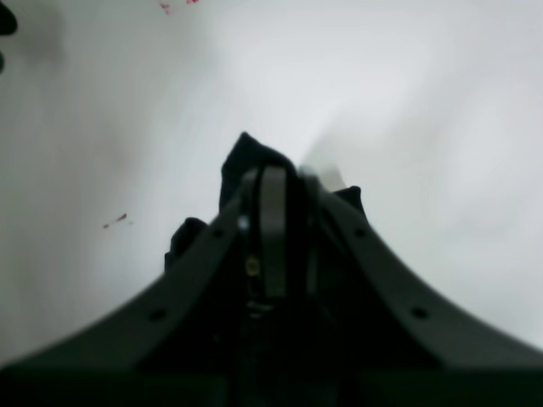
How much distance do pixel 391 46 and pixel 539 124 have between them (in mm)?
169

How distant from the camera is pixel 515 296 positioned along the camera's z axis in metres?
0.237

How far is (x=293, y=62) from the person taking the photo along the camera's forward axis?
34.9 centimetres

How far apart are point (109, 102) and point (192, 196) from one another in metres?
0.161

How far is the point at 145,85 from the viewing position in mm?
364

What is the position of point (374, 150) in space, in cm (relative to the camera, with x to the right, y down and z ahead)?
(10.1, -5.2, 29.8)

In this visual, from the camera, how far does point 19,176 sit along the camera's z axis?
0.341m

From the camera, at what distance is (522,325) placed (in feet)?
0.752

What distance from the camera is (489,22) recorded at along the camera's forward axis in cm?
33.4

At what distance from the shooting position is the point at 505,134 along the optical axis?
28.5cm

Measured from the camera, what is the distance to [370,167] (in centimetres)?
29.2

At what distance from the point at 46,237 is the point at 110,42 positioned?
250 millimetres

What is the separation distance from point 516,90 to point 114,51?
1.495ft

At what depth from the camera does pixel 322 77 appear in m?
0.337

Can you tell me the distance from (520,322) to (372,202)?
0.487 feet

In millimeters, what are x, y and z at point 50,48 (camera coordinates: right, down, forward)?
(-278, -196, 405)

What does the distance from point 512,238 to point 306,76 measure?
0.253 meters

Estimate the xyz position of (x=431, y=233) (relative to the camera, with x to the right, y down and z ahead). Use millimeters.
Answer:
(140, 26, 263)
